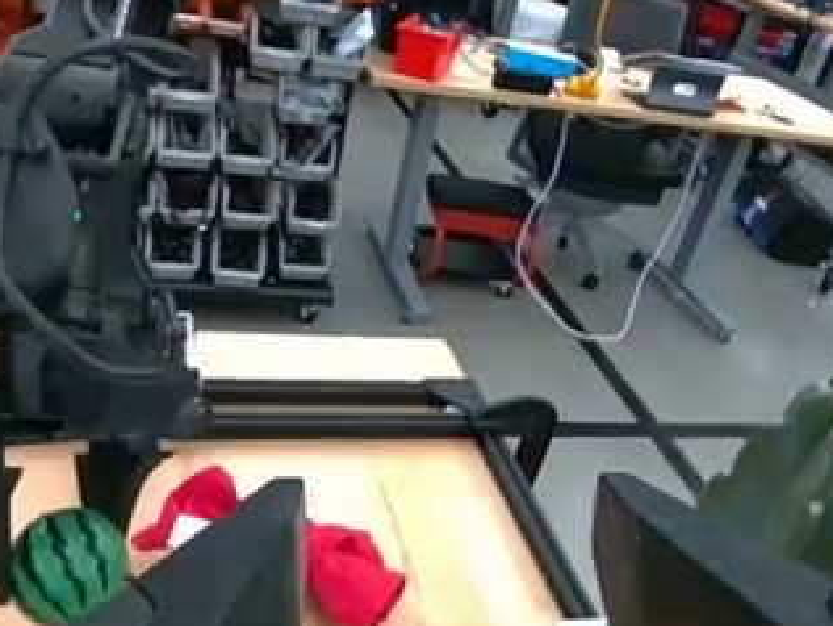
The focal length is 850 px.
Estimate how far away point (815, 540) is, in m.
0.360
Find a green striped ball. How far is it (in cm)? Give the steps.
Position in the image: (67, 548)
Endpoints: (22, 608), (109, 521)
Size in pixels = √((109 - 22)² + (608 - 521)²) = 123 px
Physical size ≈ 5.8 cm
Distance = focal length × physical size / size in pixels = 850 × 5.8 / 123 = 40.1 cm
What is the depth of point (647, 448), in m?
2.372
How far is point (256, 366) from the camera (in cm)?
89.3
